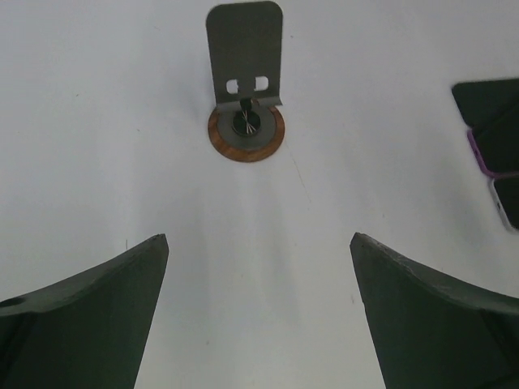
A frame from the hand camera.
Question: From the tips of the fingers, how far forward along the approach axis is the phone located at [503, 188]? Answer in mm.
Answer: 176 millimeters

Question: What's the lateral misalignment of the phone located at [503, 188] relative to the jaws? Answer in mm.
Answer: right 306 millimeters

